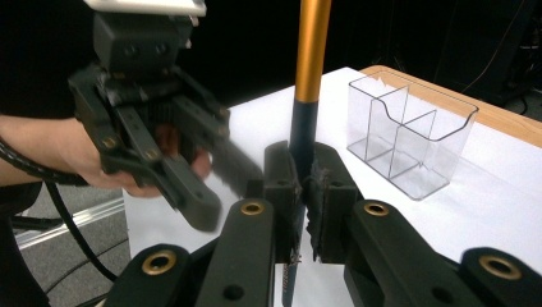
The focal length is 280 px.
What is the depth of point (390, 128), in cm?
30.3
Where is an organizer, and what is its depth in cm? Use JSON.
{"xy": [421, 160], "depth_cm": 28.1}
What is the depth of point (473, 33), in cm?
134.9
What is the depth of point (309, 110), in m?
0.091
